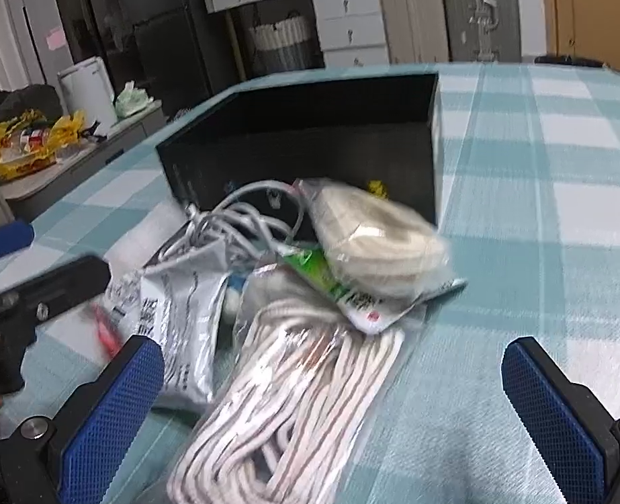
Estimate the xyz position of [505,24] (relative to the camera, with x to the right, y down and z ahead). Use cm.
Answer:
(86.7, -101.0, 149.0)

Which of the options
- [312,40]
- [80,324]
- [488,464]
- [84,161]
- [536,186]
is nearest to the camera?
[488,464]

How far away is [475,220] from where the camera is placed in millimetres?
244

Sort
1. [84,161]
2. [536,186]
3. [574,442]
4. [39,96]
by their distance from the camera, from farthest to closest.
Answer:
1. [39,96]
2. [84,161]
3. [536,186]
4. [574,442]

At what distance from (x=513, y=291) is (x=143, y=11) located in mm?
2673

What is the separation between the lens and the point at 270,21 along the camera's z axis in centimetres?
230.6

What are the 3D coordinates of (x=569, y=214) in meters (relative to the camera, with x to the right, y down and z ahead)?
(0.166, -0.022, 0.227)

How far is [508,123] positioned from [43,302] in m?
0.396

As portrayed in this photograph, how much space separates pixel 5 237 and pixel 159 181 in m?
0.213

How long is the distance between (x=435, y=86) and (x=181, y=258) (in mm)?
192

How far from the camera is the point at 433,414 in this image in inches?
5.90

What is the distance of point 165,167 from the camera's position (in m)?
0.259

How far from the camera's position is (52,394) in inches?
7.50

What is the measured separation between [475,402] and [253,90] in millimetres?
291

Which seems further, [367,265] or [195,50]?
[195,50]

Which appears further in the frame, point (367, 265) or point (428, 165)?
point (428, 165)

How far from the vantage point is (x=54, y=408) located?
0.181 metres

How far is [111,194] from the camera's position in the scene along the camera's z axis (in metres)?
0.405

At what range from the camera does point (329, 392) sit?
138 mm

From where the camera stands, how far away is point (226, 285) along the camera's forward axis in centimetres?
18.7

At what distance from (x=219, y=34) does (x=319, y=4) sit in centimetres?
71.2

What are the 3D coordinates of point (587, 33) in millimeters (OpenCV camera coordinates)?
(1542, -1206, 1677)
